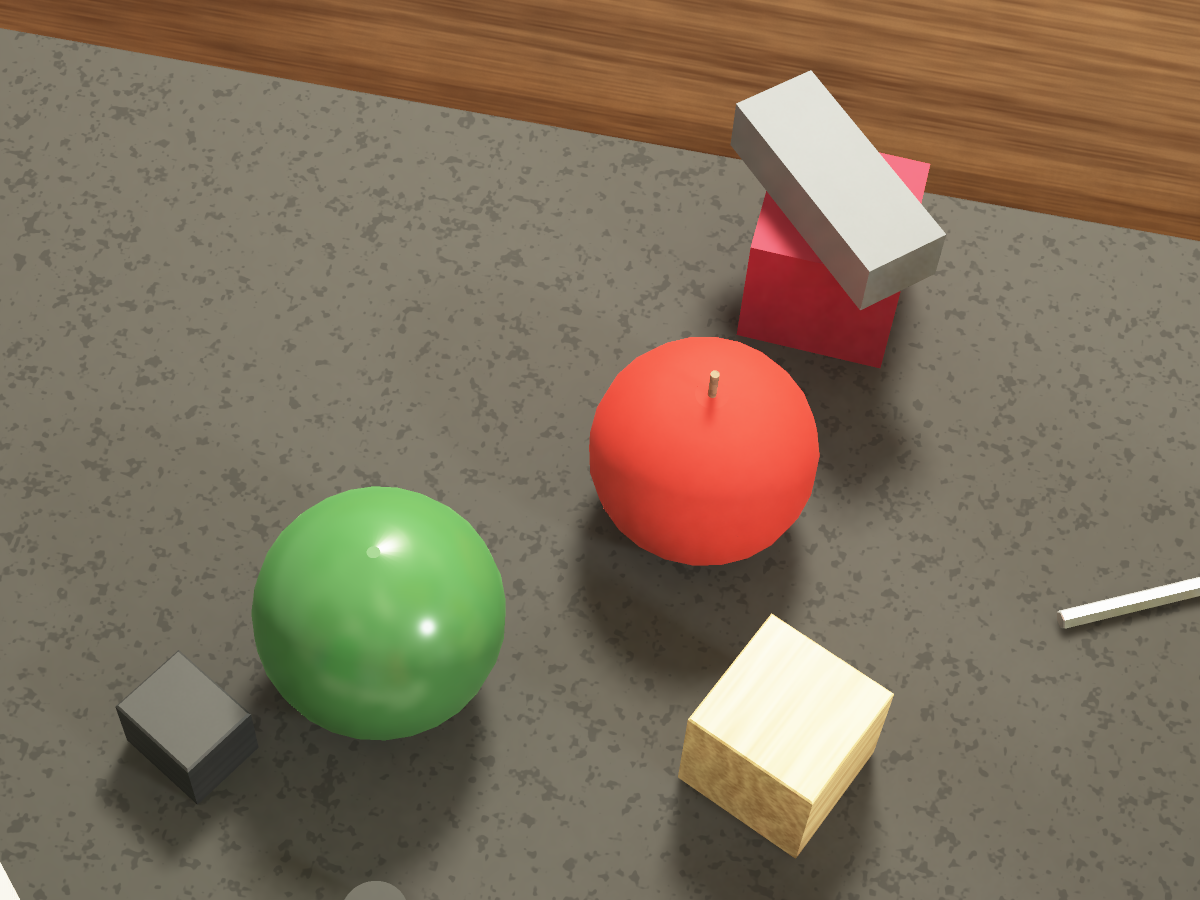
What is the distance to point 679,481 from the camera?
61.1 centimetres

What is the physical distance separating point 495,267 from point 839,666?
0.617 feet

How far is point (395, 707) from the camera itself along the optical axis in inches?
22.90

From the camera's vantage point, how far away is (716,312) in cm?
70.4

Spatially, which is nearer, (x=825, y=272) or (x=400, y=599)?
(x=400, y=599)

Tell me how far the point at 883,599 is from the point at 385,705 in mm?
158

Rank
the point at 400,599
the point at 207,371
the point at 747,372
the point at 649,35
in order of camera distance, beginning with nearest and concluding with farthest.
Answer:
the point at 400,599 → the point at 747,372 → the point at 207,371 → the point at 649,35

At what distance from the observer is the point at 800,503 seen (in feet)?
2.06

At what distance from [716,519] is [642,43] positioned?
1.213 ft

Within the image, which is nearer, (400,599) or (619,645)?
(400,599)

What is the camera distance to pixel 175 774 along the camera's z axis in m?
0.60

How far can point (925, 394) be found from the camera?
691mm

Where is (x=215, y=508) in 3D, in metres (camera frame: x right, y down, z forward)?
(-0.113, 0.017, 0.660)

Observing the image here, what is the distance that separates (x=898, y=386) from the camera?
2.269 feet

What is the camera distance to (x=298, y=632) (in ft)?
1.89

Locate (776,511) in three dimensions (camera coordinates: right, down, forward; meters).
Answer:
(0.049, 0.017, 0.621)

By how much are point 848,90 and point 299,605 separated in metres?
0.44
